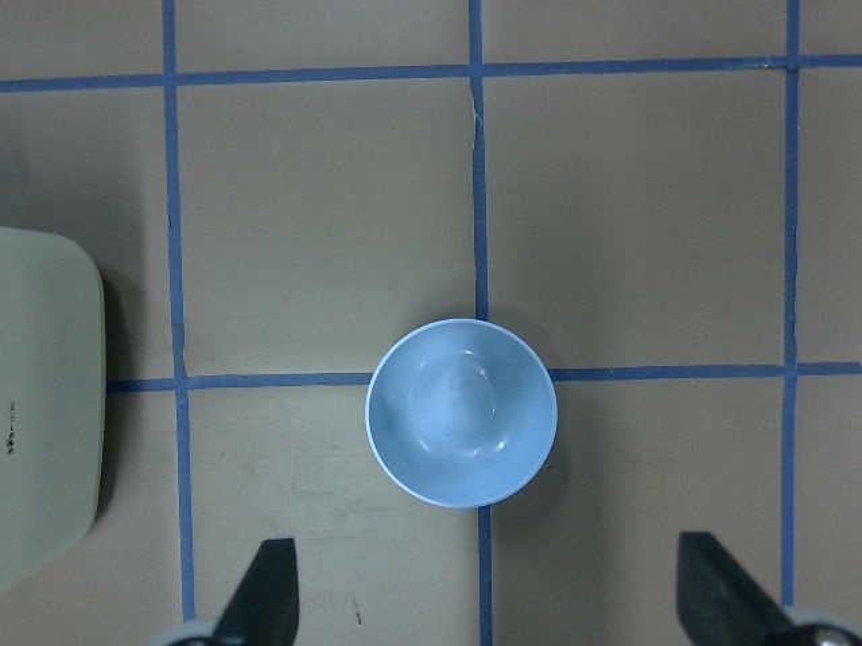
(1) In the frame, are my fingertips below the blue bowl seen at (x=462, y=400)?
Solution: yes
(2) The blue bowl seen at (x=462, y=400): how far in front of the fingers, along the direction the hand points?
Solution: 0.330 metres
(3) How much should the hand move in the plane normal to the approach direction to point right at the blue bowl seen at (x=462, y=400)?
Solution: right: 0.007 metres, down: 0.039 metres
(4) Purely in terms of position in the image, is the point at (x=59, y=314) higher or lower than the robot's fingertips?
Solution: higher
